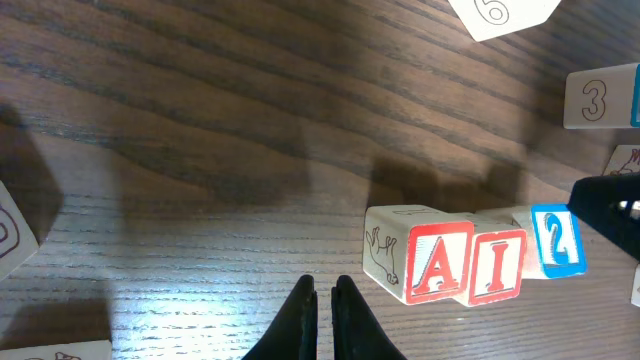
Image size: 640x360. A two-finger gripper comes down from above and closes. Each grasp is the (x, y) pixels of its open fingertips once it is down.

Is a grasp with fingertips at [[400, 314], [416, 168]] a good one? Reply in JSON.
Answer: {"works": true}

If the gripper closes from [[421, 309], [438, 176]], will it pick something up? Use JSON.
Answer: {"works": true}

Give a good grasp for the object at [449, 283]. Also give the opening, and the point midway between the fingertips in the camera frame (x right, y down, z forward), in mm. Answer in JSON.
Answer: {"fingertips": [[422, 306], [435, 179]], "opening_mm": 58, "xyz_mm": [47, 28, 142]}

